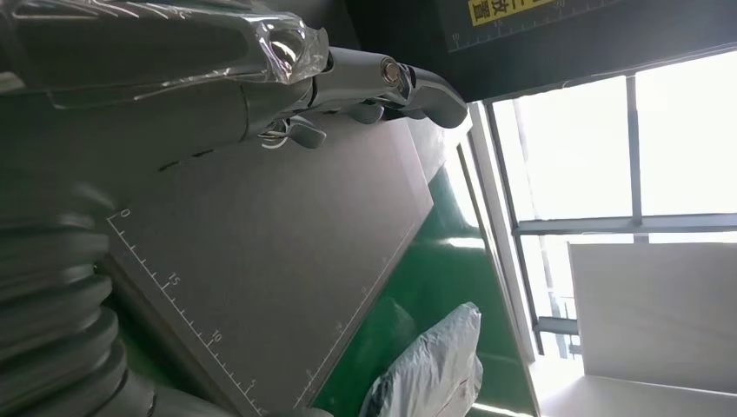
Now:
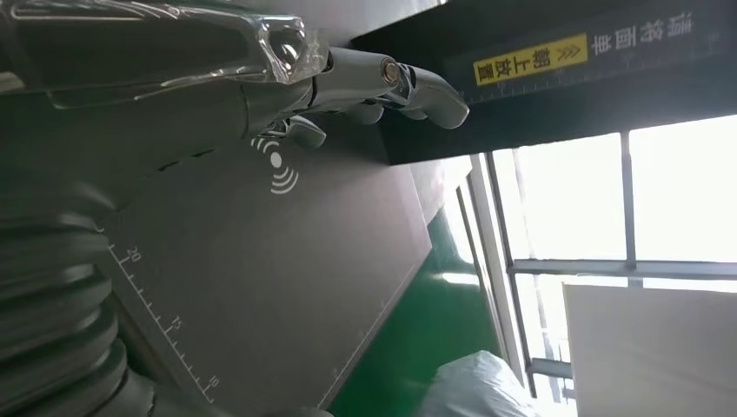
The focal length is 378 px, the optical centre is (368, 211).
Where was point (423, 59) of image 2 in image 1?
[415, 2]
